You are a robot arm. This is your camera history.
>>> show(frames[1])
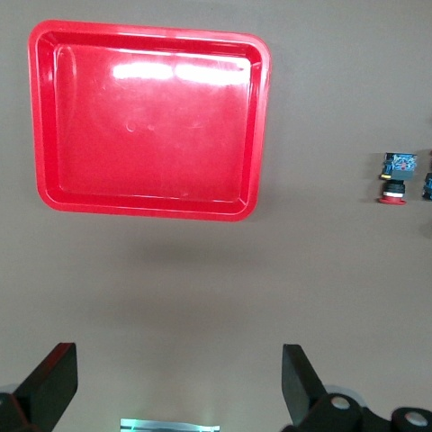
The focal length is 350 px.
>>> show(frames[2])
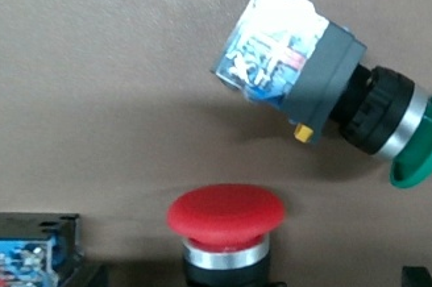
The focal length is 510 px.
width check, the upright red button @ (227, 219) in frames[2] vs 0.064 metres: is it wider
Nope
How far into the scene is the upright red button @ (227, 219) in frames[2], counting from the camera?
0.166 metres
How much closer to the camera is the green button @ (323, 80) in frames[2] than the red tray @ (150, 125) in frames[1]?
0.361 metres
